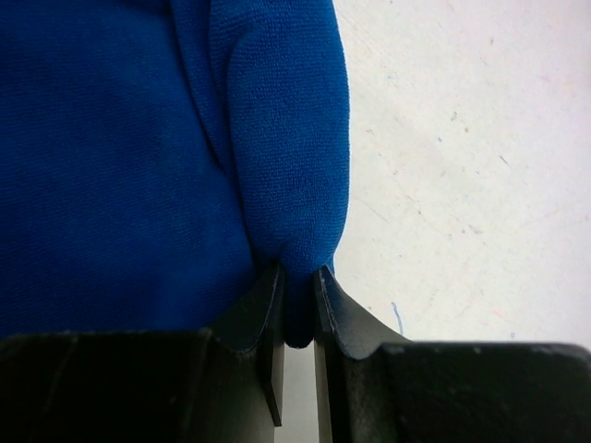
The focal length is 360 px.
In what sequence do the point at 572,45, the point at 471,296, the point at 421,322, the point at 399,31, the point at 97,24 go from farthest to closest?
the point at 572,45 → the point at 471,296 → the point at 421,322 → the point at 399,31 → the point at 97,24

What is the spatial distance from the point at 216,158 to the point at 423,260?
0.149 metres

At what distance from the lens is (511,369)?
3.2 centimetres

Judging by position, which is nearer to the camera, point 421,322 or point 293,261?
point 293,261

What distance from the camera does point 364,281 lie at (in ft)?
0.681

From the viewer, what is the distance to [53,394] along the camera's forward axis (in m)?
0.031

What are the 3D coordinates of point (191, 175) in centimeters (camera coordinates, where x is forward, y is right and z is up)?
(14.1, -4.3, 2.0)

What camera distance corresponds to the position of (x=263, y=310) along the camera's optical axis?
0.307ft

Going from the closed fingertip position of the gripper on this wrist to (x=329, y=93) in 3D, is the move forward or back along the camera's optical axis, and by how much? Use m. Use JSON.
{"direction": "back", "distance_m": 0.019}

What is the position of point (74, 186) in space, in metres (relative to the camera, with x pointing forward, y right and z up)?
(0.123, -0.078, 0.014)

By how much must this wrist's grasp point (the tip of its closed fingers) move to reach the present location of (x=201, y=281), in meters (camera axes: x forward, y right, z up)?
(-0.005, -0.039, -0.004)

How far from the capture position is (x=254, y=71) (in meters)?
0.125

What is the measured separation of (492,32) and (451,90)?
6.1 cm

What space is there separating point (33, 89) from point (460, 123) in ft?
0.747

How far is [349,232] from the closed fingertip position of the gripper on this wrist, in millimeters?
59

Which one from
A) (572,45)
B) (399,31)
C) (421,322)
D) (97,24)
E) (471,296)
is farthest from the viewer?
(572,45)

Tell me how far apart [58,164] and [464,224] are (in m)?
0.234

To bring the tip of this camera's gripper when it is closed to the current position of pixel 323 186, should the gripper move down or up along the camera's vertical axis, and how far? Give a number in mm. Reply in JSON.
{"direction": "up", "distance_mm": 33}

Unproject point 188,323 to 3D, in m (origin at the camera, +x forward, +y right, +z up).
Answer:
(0.144, -0.045, -0.038)

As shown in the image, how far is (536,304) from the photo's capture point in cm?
31.1

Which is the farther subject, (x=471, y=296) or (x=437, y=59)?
(x=471, y=296)

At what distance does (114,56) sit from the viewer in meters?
0.124

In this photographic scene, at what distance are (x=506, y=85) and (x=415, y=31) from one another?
97mm

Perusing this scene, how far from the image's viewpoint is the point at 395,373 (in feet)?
0.111

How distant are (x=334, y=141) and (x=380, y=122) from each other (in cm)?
8.2

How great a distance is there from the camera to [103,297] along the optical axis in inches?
5.12

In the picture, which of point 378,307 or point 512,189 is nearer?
point 378,307
